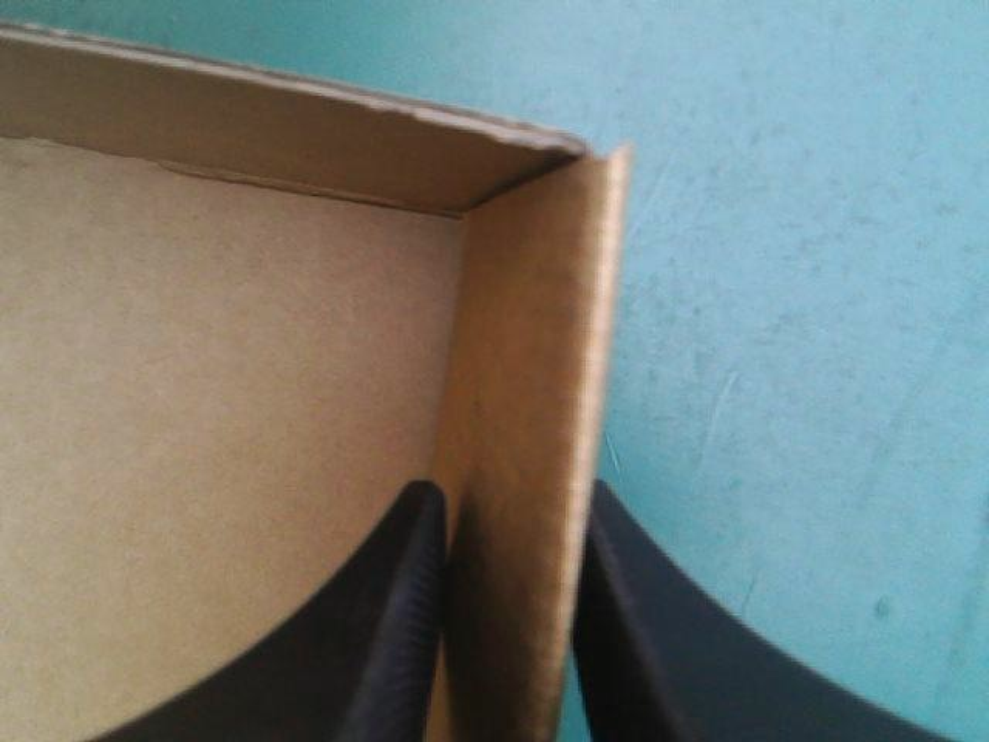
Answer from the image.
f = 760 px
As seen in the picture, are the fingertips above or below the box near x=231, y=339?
The fingertips appear below the box near x=231, y=339 in the picture.
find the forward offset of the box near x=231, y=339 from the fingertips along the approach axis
About 5.9 cm along the axis.
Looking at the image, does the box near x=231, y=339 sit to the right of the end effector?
No.
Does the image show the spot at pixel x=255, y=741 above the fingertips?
No.
